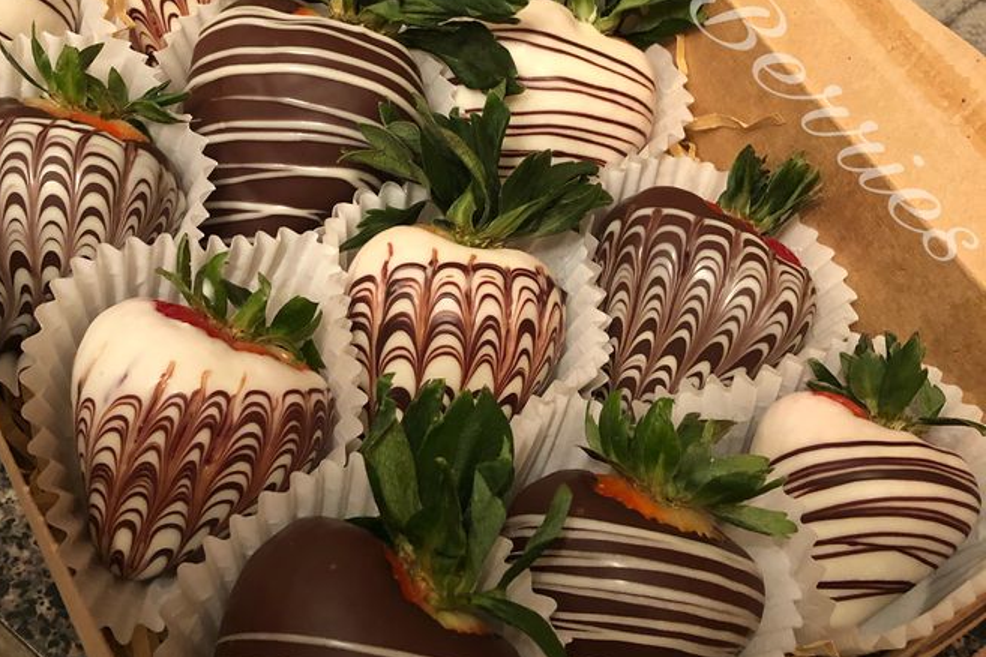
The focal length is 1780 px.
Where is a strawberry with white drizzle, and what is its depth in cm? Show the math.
Position in the image: (192, 414)
Edge pixels: (108, 567), (267, 279)
Size in pixels = sqrt((267 - 108)**2 + (567 - 279)**2) = 329 px
True size ~ 4.9 cm
Depth = focal length * true size / size in pixels = 1780 * 4.9 / 329 = 26.5 cm
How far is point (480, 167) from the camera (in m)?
0.295
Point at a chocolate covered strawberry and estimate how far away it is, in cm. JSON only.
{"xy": [369, 656], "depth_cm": 23.4}
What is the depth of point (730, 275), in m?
0.309
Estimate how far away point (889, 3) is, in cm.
31.9
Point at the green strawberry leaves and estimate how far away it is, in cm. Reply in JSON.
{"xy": [453, 504], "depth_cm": 24.0}
